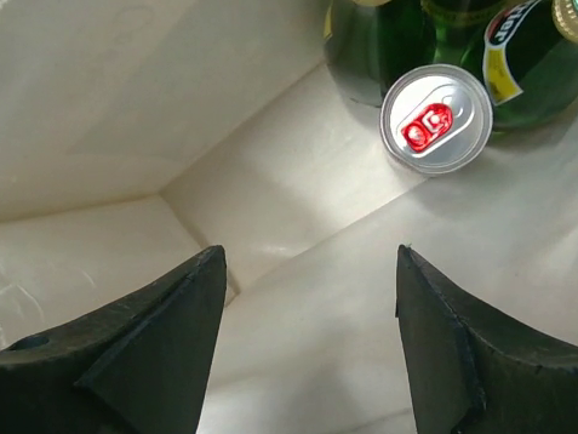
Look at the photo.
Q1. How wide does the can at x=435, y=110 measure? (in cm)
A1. 5.2 cm

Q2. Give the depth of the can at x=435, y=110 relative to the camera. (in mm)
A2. 224 mm

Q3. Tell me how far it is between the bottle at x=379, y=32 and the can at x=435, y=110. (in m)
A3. 0.045 m

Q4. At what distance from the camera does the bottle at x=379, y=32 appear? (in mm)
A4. 220 mm

